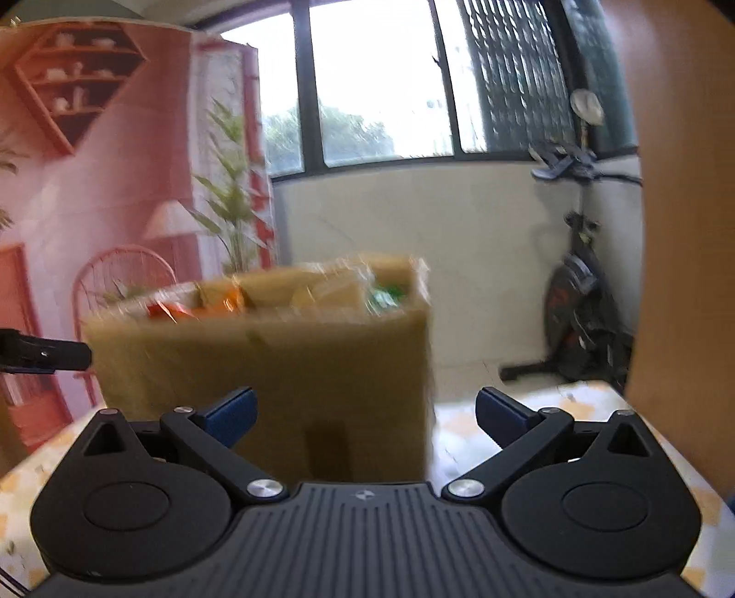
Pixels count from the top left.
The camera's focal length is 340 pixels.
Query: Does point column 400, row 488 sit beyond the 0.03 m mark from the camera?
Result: Yes.
